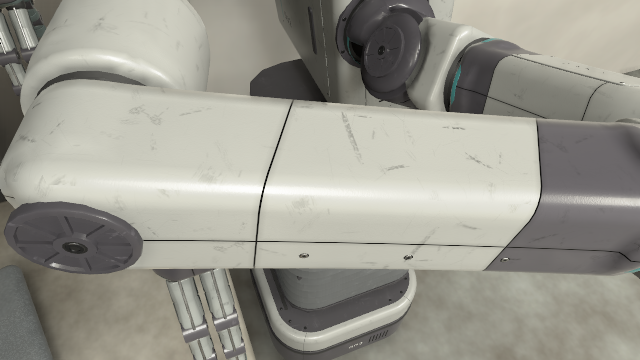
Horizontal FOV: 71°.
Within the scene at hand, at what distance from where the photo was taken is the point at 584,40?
2.174 m

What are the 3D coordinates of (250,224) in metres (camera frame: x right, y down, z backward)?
(-0.026, 0.017, -0.170)

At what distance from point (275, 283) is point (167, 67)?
122.9 centimetres

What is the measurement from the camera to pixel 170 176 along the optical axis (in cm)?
15.5

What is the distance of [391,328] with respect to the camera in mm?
1442

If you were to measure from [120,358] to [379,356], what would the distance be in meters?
1.042

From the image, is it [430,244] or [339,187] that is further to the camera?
[430,244]

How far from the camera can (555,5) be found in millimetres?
1909

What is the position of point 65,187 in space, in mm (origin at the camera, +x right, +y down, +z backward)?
(-84, 2, -149)

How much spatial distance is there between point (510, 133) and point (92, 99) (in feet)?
0.564

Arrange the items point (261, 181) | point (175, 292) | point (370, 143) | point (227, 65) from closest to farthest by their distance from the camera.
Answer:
point (261, 181) → point (370, 143) → point (175, 292) → point (227, 65)

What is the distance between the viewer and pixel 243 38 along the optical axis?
4.792 ft

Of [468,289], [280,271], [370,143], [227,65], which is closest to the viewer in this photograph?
[370,143]

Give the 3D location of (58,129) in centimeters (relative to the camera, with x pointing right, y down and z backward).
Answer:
(-9.1, -1.8, -15.7)

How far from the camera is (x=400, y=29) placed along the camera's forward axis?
494 millimetres

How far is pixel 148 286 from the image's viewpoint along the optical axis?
0.699m

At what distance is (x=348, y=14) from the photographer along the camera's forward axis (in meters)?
0.556

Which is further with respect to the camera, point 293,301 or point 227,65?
point 227,65

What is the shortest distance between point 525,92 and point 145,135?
1.065 ft

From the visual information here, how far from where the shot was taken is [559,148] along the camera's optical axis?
0.647 feet

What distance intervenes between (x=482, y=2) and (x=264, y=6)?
0.878 m

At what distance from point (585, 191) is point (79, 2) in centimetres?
23.1

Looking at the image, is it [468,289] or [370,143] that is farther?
[468,289]
